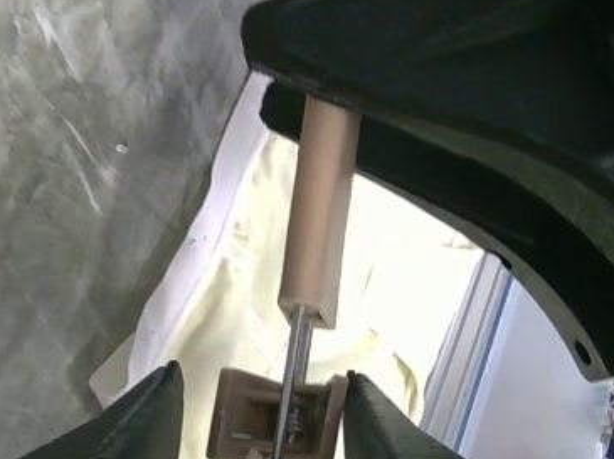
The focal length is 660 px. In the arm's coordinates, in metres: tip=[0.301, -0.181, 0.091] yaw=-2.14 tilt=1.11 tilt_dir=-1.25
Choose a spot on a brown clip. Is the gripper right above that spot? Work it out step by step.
Brown clip: pixel (248, 399)
Where the gripper would land: (257, 383)
Offset right in the image ≈ -0.001 m
Offset up in the image ≈ -0.004 m
Image right, in the arm's axes = (cos(yaw), sin(yaw)) = (cos(-2.14), sin(-2.14)) = (-0.539, -0.842)
Image up, in the arm's axes = (-sin(yaw), cos(yaw)) = (0.842, -0.539)
Move = offset right × image right + offset up × image up = -0.001 × (-0.539, -0.842) + (-0.004) × (0.842, -0.539) = (-0.003, 0.003) m
Goal = tip + move = (0.301, -0.181) + (-0.003, 0.003) = (0.298, -0.178) m
Distance to move = √((-0.003)² + 0.003²) = 0.004 m
Lined up (within 0.02 m)? 0.004 < 0.02, so yes
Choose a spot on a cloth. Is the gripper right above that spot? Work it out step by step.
Cloth: pixel (211, 318)
Where the gripper would land: (257, 383)
Offset right in the image ≈ 0.051 m (measured in the arm's xy plane; from this camera angle, the point appears left of the landing spot)
Offset up in the image ≈ 0.003 m
Image right, in the arm's axes = (cos(yaw), sin(yaw)) = (cos(-2.14), sin(-2.14)) = (-0.539, -0.842)
Image up, in the arm's axes = (-sin(yaw), cos(yaw)) = (0.842, -0.539)
Move = offset right × image right + offset up × image up = 0.051 × (-0.539, -0.842) + 0.003 × (0.842, -0.539) = (-0.025, -0.045) m
Goal = tip + move = (0.301, -0.181) + (-0.025, -0.045) = (0.276, -0.226) m
Distance to move = √((-0.025)² + (-0.045)²) = 0.051 m
Lined up (within 0.02 m)? 0.051 ≥ 0.02, so no
